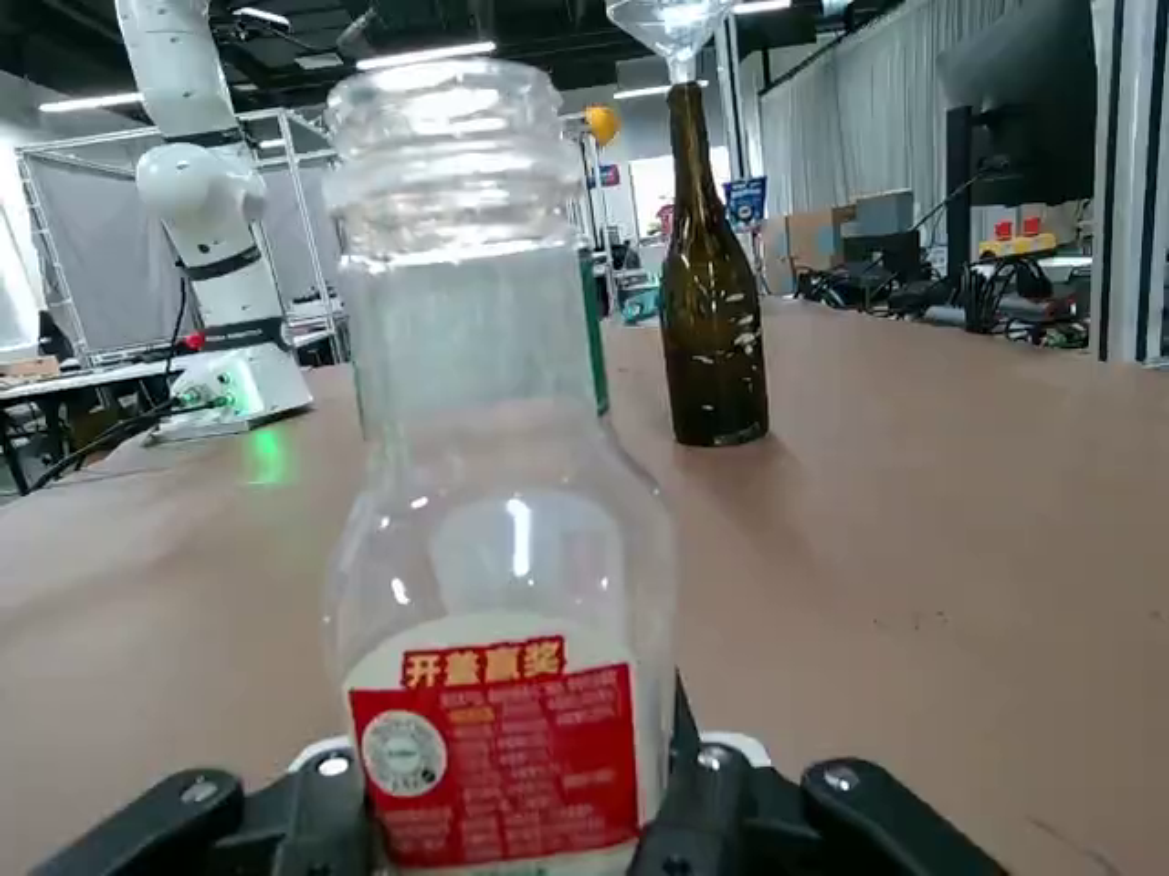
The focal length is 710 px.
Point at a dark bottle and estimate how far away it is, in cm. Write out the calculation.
Position in the image: (709, 311)
Endpoints: (692, 82), (720, 446)
Size in the image = sqrt((720 - 692)**2 + (446 - 82)**2) = 365 px
Real size ~ 29.4 cm
Distance from the camera = focal length * real size / size in the image = 710 * 29.4 / 365 = 57.2 cm
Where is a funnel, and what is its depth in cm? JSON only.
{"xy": [673, 28], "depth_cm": 56.3}
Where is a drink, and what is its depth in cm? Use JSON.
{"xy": [495, 546], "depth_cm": 10.0}
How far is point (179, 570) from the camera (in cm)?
51.7
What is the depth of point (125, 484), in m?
0.821
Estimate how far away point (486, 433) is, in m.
0.106
